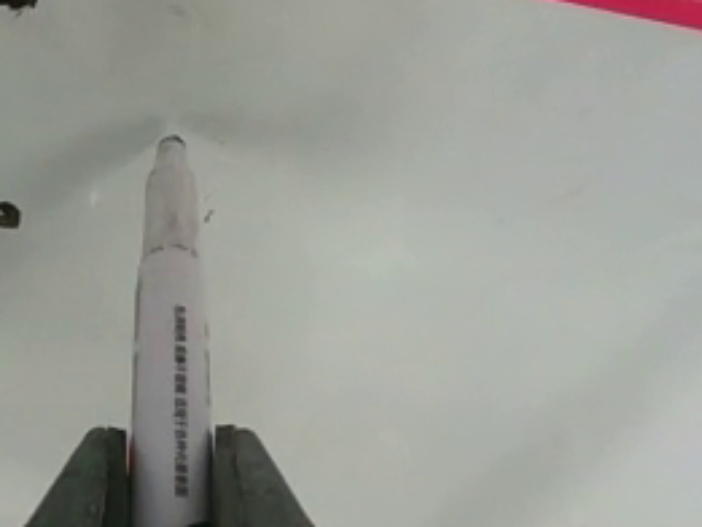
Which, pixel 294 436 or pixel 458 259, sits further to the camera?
pixel 294 436

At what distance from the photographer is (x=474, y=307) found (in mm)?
229

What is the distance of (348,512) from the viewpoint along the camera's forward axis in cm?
27.3

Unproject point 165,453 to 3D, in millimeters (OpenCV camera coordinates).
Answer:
(-20, 20, 123)

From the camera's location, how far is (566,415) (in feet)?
0.821

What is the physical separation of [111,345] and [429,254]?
66 mm

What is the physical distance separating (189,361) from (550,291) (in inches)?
4.26

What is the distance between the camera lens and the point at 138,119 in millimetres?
193

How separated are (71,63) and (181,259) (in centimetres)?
5.4

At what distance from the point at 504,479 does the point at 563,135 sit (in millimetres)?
94

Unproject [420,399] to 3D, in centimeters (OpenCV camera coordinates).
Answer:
(1.4, 2.9, 24.7)

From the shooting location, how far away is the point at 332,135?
201 mm

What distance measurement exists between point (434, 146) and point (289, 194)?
2.7cm

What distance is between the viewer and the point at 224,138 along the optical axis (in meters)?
0.199

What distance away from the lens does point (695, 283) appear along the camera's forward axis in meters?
0.226

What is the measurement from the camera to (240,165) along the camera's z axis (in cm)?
20.3

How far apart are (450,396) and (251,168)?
0.236 feet

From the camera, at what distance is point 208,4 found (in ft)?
0.597

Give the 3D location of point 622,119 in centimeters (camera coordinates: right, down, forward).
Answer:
(4.3, -2.3, 20.1)
